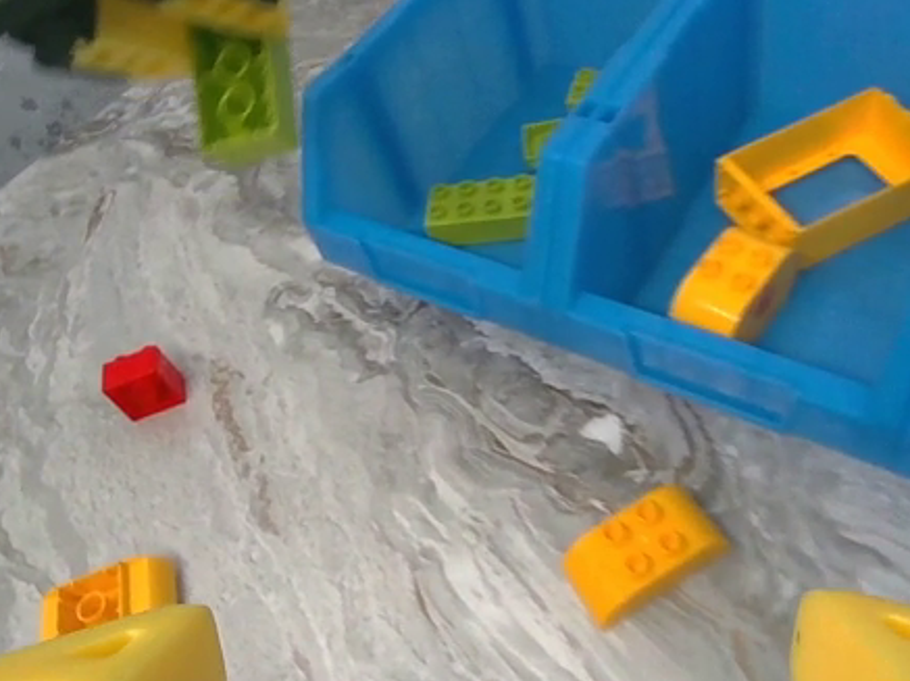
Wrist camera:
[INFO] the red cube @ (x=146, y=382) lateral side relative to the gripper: left
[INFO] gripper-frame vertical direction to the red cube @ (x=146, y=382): down
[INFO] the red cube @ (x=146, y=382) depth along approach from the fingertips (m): 0.308
